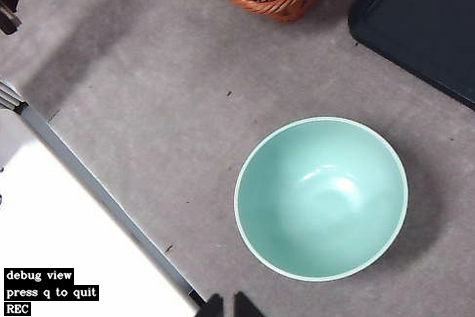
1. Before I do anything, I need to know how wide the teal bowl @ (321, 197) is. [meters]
0.123 meters
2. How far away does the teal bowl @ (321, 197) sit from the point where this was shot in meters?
0.362 meters
